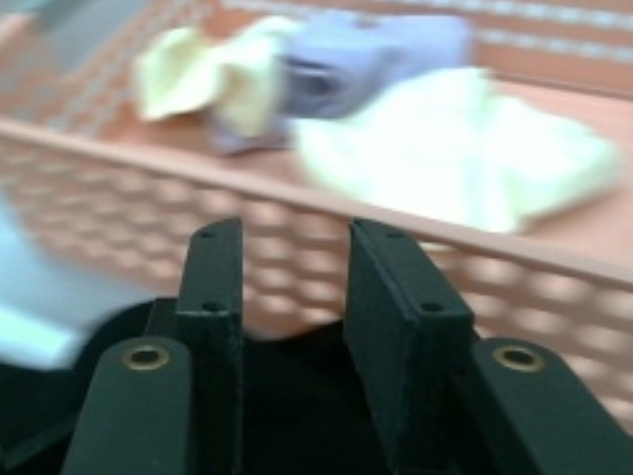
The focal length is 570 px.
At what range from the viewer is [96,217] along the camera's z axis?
0.637ft

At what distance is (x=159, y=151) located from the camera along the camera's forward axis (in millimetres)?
278

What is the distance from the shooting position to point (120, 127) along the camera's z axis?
0.914ft

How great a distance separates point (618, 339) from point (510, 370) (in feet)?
0.31

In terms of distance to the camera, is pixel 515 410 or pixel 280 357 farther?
pixel 280 357

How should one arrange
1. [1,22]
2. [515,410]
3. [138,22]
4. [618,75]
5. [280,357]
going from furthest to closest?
[618,75]
[138,22]
[1,22]
[280,357]
[515,410]

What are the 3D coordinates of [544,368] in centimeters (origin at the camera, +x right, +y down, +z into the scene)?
(2.7, 1.6, 7.2)

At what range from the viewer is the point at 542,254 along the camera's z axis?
136 mm

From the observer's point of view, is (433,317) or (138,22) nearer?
(433,317)

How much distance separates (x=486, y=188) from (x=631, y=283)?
0.379 feet

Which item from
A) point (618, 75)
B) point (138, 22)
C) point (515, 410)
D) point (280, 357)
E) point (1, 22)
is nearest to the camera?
point (515, 410)

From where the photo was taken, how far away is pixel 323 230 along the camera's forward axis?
0.16 m

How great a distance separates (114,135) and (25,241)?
2.72 inches

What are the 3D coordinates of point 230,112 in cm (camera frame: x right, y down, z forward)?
(-4.0, -5.7, 25.9)

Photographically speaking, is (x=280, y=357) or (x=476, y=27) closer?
(x=280, y=357)

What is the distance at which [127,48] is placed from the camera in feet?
0.90

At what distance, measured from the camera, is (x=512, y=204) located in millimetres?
242

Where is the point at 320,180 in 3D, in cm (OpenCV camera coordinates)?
(0.1, -2.4, 24.1)

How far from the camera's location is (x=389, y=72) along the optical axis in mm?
266

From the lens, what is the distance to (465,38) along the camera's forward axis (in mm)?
285

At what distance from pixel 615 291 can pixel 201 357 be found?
0.10 m

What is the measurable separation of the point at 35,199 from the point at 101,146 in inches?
2.25
